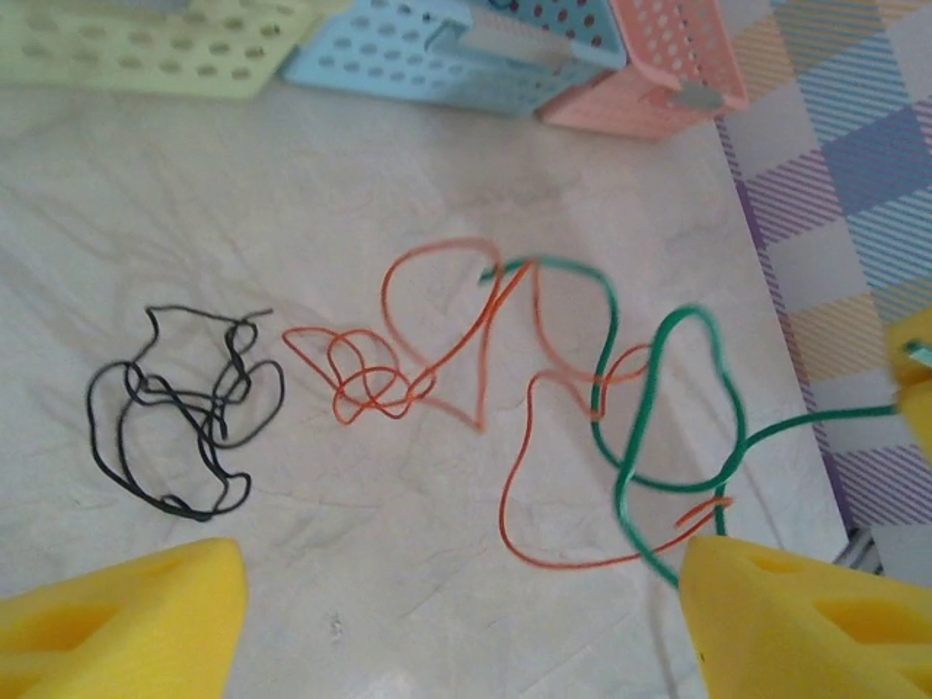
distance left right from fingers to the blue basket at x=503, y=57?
right by 2.5 cm

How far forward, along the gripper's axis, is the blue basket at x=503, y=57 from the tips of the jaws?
28.0 cm

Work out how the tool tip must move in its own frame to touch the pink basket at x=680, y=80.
right by 15.6 cm; up by 6.9 cm; forward by 37.0 cm

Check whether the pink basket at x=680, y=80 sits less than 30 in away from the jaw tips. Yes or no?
yes

